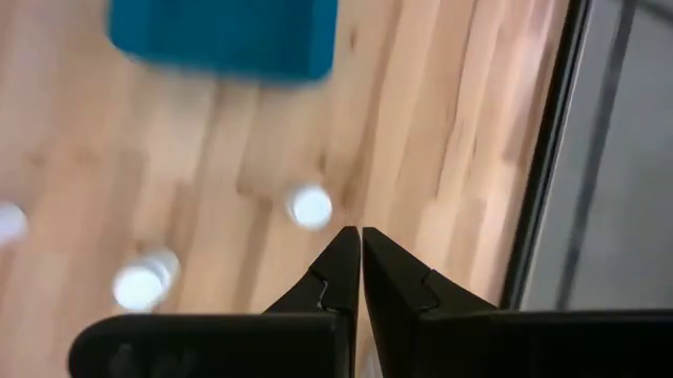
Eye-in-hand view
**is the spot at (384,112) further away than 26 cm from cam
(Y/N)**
Y

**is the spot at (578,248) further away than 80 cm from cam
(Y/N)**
N

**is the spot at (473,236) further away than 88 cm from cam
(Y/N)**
N

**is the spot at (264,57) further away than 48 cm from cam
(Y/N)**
N

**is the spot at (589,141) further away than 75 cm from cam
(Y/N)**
N

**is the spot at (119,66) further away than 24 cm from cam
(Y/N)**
Y

